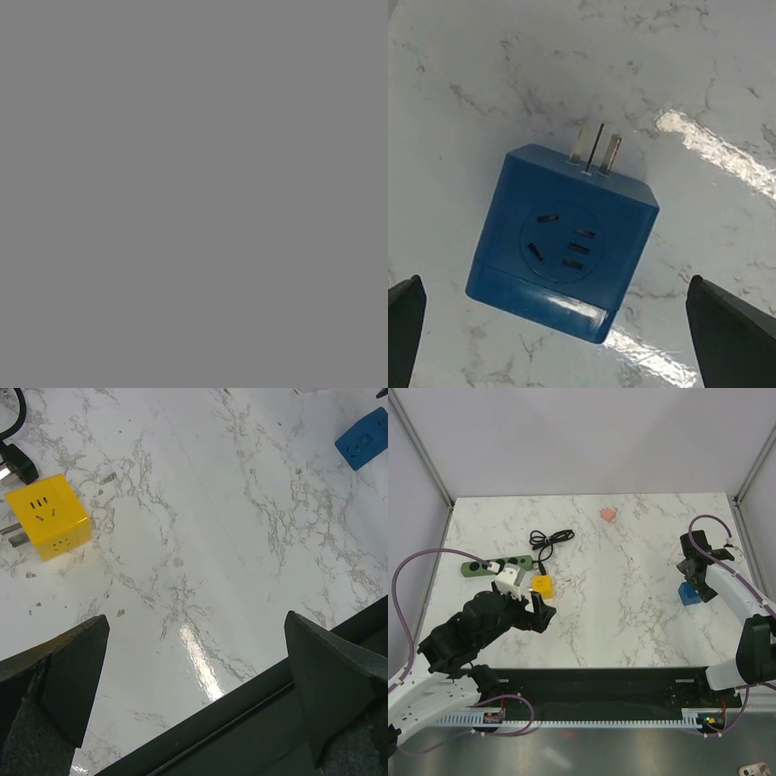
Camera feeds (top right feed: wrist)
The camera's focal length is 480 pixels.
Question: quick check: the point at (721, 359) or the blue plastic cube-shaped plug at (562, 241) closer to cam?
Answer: The point at (721, 359).

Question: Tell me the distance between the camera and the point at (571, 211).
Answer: 17.2 cm.

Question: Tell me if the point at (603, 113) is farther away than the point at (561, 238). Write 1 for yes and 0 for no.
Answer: 1

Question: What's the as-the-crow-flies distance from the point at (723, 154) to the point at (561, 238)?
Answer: 9.4 cm.

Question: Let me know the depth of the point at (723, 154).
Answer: 22.3 cm.

